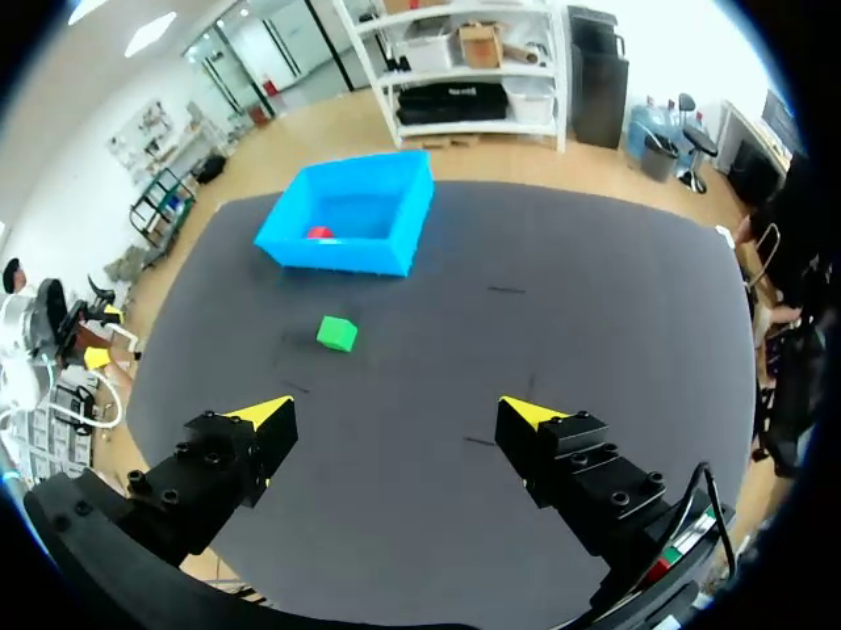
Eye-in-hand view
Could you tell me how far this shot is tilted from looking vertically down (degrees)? 28
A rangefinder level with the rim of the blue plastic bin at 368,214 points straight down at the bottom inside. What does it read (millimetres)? 70
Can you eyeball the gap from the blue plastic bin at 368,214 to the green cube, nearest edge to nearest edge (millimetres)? 67
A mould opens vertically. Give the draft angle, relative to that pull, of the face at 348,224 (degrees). 88
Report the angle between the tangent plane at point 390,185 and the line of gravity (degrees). 11
